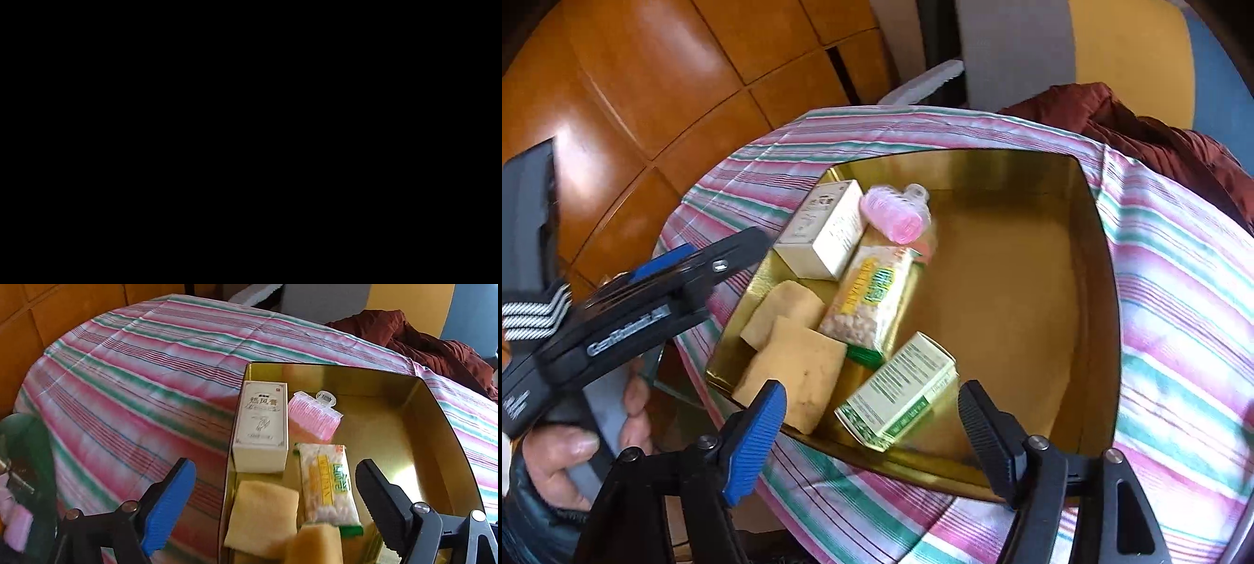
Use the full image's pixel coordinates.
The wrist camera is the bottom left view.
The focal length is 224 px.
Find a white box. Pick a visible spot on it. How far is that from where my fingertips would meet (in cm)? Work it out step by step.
Where the fingertips would meet: pixel (274, 455), depth ~ 13.1 cm
White box: pixel (264, 425), depth ~ 21.8 cm
Forward = object depth - fingertip depth = 21.8 - 13.1 = 8.7 cm
Right of the fingertips ~ -1.0 cm
Down from the fingertips ~ -0.7 cm
Distance = sqrt(forward**2 + right**2 + down**2) = sqrt(8.7**2 + (-1.0)**2 + (-0.7)**2) = 8.8 cm
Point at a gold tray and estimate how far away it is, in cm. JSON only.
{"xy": [455, 434], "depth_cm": 21.9}
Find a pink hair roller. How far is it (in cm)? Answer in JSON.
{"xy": [314, 414], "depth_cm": 26.2}
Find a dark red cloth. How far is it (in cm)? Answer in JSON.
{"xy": [422, 347], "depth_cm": 52.9}
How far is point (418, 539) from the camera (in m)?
0.051
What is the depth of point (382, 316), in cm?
54.9
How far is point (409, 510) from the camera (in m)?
0.066
